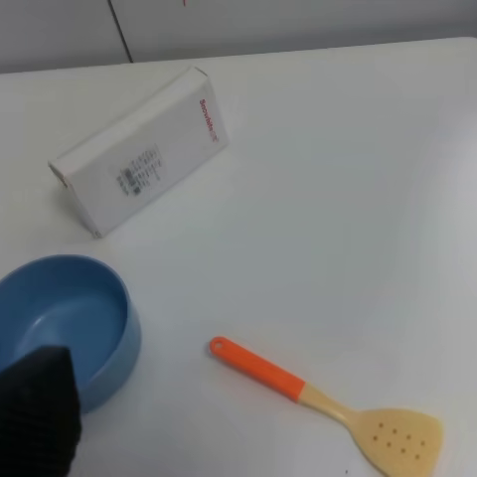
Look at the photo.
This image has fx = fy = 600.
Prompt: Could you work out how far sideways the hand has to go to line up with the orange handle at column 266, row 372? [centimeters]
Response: left: 2.8 cm

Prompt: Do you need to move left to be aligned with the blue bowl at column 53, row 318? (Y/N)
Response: Y

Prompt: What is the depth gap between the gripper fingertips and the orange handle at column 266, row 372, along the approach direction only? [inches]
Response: approximately 10.6 in

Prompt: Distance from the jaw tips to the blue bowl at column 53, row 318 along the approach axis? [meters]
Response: approximately 0.324 m

